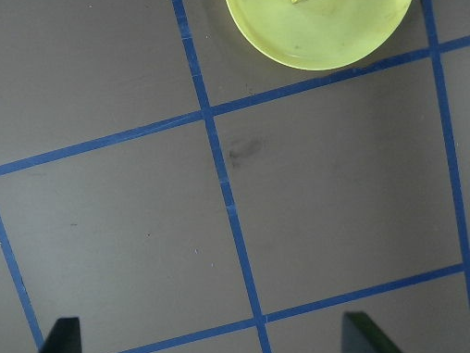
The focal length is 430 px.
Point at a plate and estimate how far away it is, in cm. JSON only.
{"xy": [328, 31], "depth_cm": 42.3}
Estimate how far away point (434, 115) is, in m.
0.442
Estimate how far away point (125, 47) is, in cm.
42.7
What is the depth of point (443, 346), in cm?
48.9
